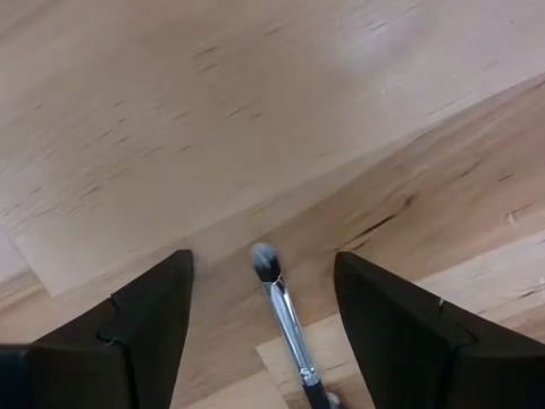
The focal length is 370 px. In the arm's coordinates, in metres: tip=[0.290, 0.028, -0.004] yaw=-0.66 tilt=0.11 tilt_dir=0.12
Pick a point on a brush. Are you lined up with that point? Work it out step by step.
Brush: at (265, 257)
Spot straight below the gripper: (262, 272)
Gap right in the picture ~ -0.001 m
Gap up in the picture ~ 0.008 m
Picture right, in the arm's axes = (cos(yaw), sin(yaw)) = (cos(-0.66), sin(-0.66)) = (0.790, -0.613)
Picture up, in the arm's axes = (-sin(yaw), cos(yaw)) = (0.613, 0.790)
Move = gap right * picture right + gap up * picture up = -0.001 * (0.790, -0.613) + 0.008 * (0.613, 0.790) = (0.004, 0.007) m
Goal = tip + move = (0.290, 0.028) + (0.004, 0.007) = (0.294, 0.035) m
Length of the move = sqrt(0.004**2 + 0.007**2) = 0.008 m
Lined up (within 0.02 m)? 0.008 < 0.02, so yes
